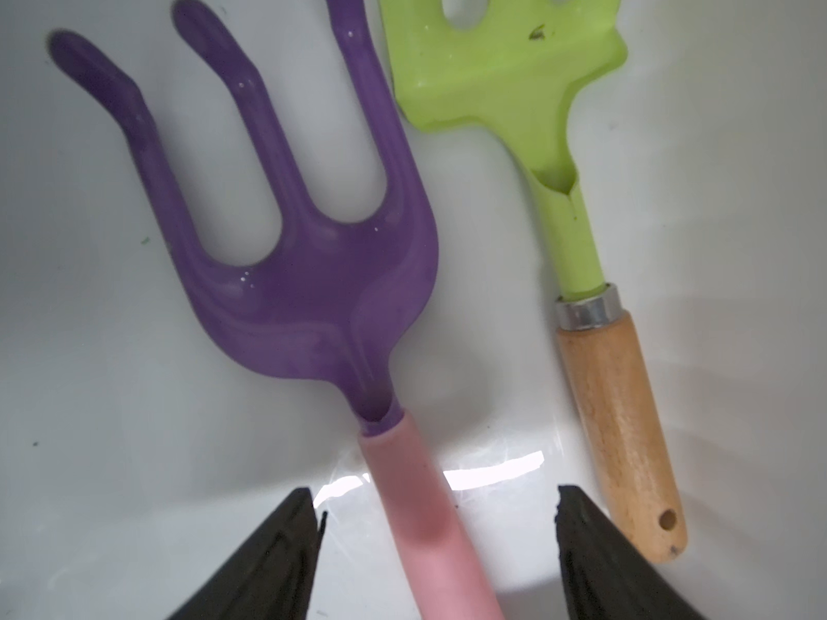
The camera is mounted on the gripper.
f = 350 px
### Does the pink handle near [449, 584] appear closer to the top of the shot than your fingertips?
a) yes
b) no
b) no

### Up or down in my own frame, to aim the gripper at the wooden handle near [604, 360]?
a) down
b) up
b) up

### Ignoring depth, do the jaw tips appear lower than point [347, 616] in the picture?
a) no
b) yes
a) no

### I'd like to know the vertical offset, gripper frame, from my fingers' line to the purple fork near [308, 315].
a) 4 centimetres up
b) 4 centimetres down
a) 4 centimetres up

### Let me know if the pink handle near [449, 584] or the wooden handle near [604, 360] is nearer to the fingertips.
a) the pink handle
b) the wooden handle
a) the pink handle

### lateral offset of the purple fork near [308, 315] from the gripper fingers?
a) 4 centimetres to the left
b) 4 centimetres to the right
a) 4 centimetres to the left

